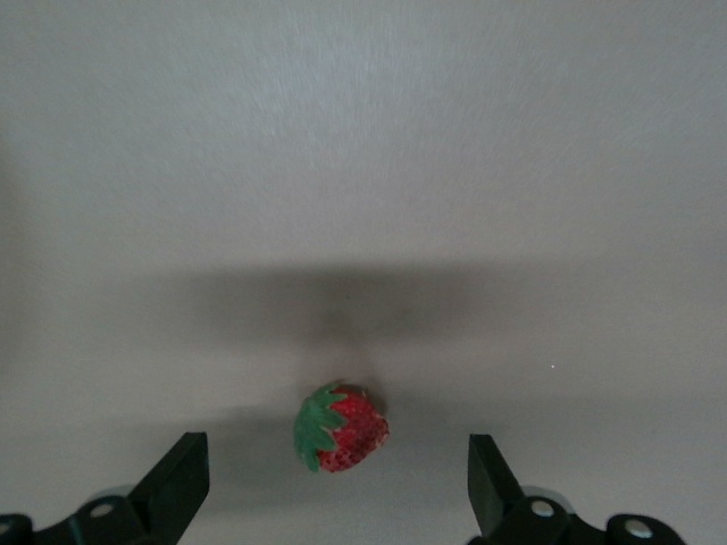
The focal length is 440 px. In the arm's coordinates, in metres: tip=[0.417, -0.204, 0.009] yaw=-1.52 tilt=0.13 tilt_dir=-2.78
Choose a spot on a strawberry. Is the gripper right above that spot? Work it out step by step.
Strawberry: at (341, 429)
Where the gripper would land: (339, 443)
Error right in the image ≈ 0.000 m
Error up in the image ≈ 0.009 m
Image right, in the arm's axes = (cos(yaw), sin(yaw)) = (cos(-1.52), sin(-1.52)) = (0.051, -0.999)
Image up, in the arm's axes = (-sin(yaw), cos(yaw)) = (0.999, 0.051)
Move = error right × image right + error up × image up = 0.000 × (0.051, -0.999) + 0.009 × (0.999, 0.051) = (0.009, 0.000) m
Goal = tip + move = (0.417, -0.204) + (0.009, 0.000) = (0.426, -0.204) m
Length of the move = √(0.009² + 0.000²) = 0.009 m
Lined up (within 0.02 m)? 0.009 < 0.02, so yes
